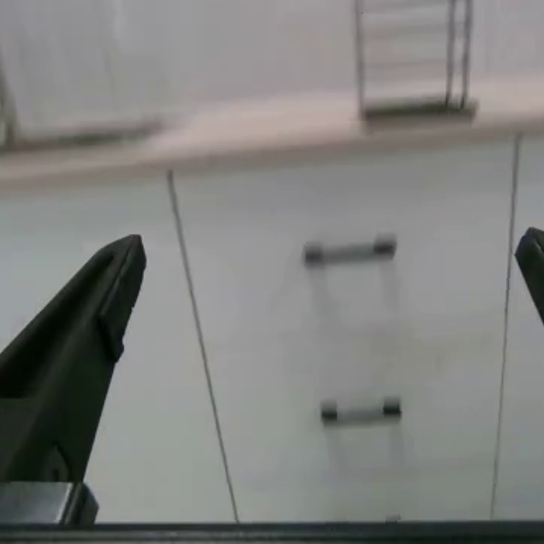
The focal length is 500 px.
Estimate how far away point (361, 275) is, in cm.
57.9
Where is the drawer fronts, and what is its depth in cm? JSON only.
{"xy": [345, 348], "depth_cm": 61.4}
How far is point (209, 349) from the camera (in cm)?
60.5
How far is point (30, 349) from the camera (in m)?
0.09
